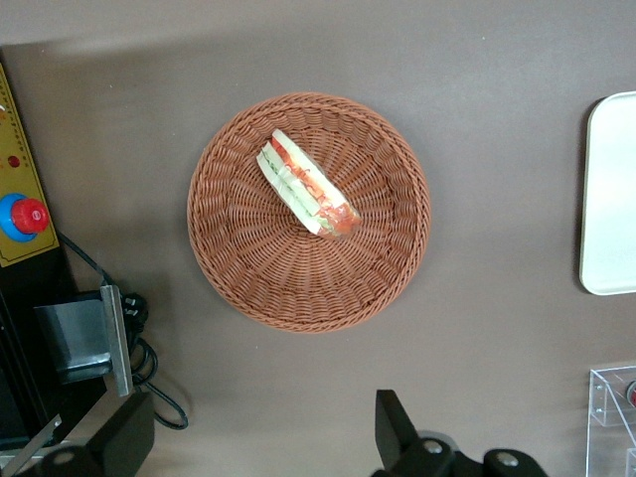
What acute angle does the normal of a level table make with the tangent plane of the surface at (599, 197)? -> 88°
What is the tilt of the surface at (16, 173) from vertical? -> 2°
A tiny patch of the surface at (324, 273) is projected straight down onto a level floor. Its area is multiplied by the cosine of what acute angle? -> 1°
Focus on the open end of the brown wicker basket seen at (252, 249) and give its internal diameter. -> 27.4 cm
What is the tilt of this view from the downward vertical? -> 14°
